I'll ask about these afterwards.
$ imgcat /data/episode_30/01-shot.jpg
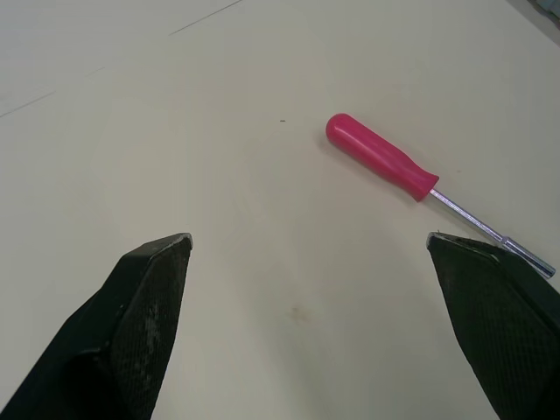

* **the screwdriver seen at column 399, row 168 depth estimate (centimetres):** 23.7
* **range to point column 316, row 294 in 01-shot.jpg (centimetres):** 22.9
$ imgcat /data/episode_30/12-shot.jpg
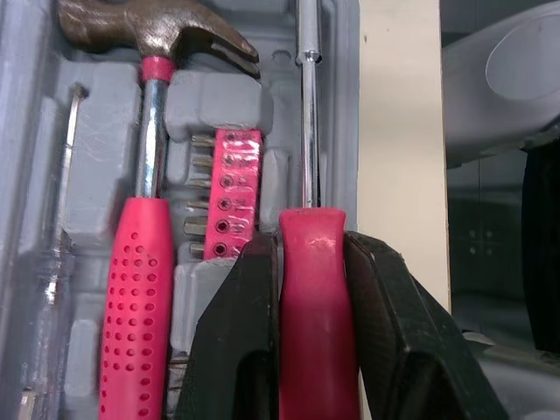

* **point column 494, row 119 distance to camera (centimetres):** 22.7
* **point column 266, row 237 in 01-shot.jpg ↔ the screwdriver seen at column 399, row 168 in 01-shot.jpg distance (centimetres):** 10.5
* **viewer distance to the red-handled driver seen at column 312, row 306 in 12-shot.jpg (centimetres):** 8.1
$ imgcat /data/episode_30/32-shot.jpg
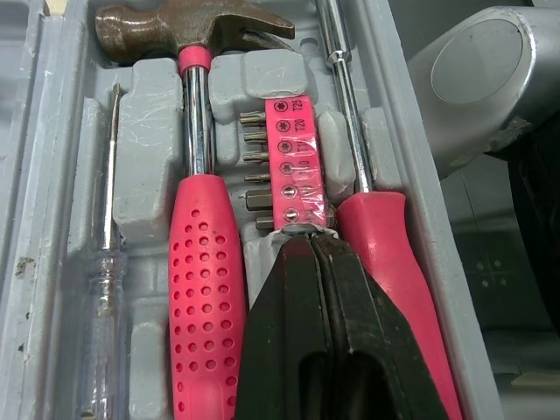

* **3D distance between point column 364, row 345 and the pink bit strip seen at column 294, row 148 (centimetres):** 6.9
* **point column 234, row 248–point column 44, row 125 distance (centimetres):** 7.3
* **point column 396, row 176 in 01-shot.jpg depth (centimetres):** 23.9
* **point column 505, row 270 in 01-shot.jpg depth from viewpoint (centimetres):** 6.9
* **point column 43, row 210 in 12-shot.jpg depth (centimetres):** 11.8
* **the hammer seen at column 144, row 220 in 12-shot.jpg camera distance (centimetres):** 11.8
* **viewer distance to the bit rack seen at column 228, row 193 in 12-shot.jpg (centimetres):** 12.2
